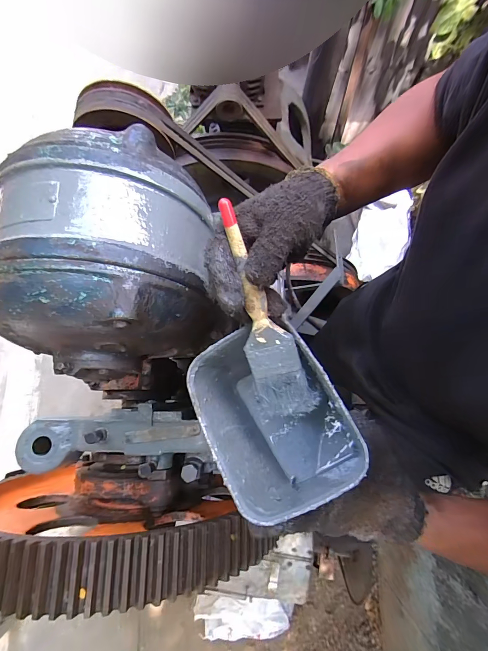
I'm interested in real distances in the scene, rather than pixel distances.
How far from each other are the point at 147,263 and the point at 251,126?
97.2cm

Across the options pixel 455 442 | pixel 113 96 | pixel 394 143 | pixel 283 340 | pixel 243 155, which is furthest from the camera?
pixel 243 155

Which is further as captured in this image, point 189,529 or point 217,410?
point 189,529

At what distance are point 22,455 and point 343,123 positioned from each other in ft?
7.73

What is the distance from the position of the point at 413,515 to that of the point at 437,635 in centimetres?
198.3

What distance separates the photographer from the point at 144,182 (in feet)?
1.12

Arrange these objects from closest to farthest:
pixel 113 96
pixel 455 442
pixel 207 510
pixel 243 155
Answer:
pixel 113 96 → pixel 455 442 → pixel 207 510 → pixel 243 155

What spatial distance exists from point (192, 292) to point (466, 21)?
1532 millimetres

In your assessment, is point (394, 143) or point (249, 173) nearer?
point (394, 143)

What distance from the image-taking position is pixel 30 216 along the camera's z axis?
1.013 feet

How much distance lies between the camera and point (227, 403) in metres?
0.35

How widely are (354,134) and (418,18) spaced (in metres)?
0.66

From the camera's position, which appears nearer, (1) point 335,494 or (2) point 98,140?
(1) point 335,494

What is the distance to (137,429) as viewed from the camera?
66.3cm

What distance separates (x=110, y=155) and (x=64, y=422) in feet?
2.08

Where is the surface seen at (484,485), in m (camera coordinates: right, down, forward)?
(0.345, 0.229, 0.449)

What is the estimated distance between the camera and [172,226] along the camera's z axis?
36.1 cm

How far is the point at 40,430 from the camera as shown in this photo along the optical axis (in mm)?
718

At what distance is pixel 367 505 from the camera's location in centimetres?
29.2

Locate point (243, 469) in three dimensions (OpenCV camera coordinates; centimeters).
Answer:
(0.0, 13.4, 29.2)

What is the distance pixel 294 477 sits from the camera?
374 mm

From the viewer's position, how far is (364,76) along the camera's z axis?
175.3cm

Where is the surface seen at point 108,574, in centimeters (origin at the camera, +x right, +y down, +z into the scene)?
(-20.6, 37.8, 47.7)
